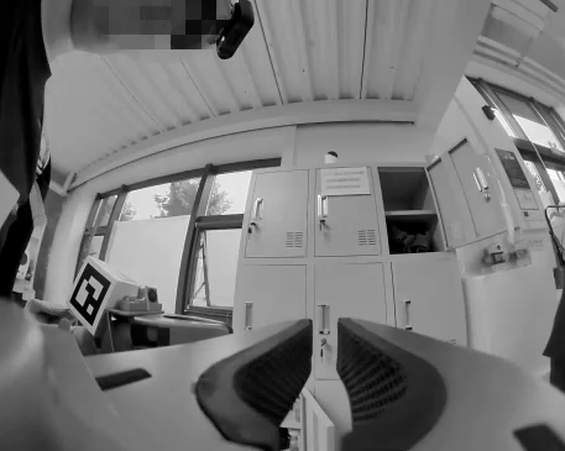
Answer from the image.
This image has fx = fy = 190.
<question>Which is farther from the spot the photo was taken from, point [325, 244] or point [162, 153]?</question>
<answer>point [162, 153]</answer>
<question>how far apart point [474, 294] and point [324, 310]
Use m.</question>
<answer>around 0.60 meters</answer>
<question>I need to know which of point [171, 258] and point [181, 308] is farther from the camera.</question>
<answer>point [171, 258]</answer>
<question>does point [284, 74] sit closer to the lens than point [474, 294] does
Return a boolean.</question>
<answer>false</answer>
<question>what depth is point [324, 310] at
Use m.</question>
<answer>around 0.62 meters</answer>
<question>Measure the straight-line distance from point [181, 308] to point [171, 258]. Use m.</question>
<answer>around 0.58 meters</answer>
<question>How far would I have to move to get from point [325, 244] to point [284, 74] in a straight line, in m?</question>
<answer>around 1.53 meters</answer>
